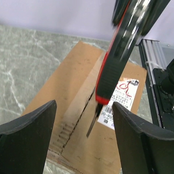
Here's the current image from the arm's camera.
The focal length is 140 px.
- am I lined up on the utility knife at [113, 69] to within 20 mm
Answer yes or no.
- No.
